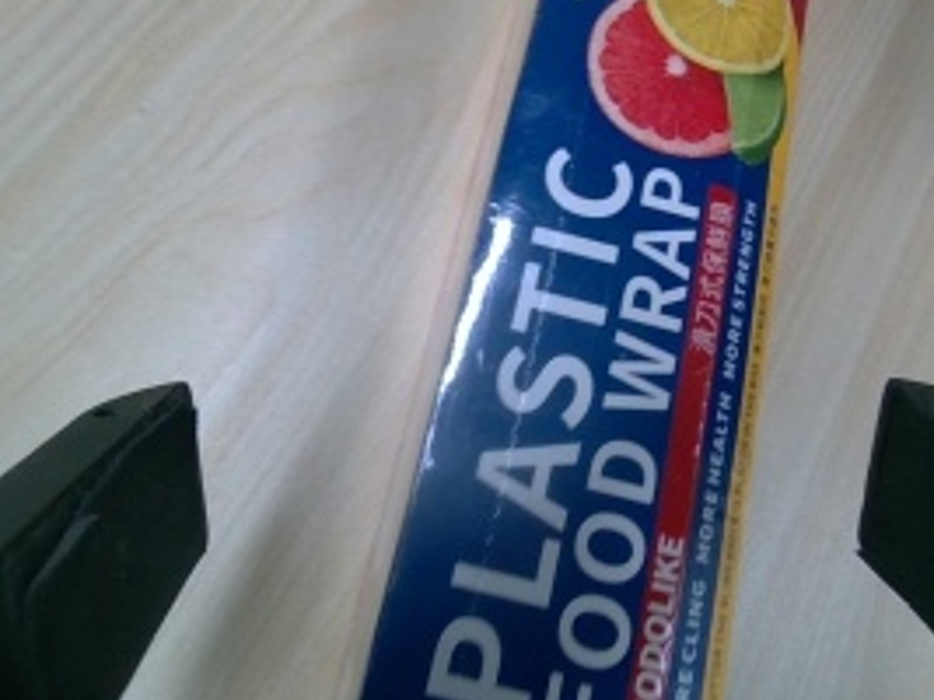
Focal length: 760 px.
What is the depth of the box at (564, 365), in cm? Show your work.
Actual size: about 4.6 cm
Edge pixels: (453, 352), (755, 388)
Size in the image = sqrt((755 - 453)^2 + (388 - 352)^2) = 304 px
Depth = focal length * actual size / size in the image = 760 * 4.6 / 304 = 11.5 cm
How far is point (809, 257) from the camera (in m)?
0.187
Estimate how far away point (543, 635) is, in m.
0.101
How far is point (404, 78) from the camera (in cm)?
17.8
